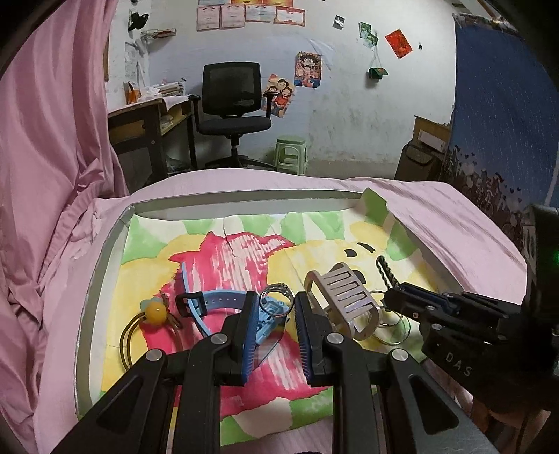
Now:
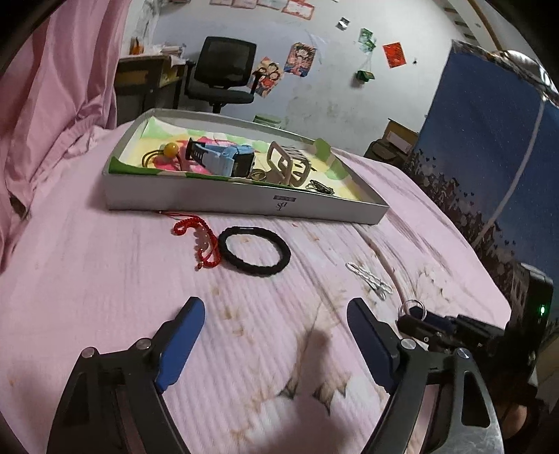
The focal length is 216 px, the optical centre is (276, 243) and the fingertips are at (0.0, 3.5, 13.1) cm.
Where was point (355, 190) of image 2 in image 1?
[428, 276]
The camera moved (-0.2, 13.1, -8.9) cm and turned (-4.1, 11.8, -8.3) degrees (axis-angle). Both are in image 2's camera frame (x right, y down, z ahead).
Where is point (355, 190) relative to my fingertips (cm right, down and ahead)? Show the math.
In image 1: (428, 276)
Lens distortion: too large to triangulate
Depth by eye ≈ 33.1 cm
Right of the camera ≈ 13.0 cm
Down from the camera ≈ -8.7 cm
From the fingertips = (right, down, depth) − fingertips = (13.0, -8.7, 33.1) − (0.0, 3.5, 13.1) = (13.0, -12.2, 20.0) cm
If I closed now, would that point be between the fingertips? no
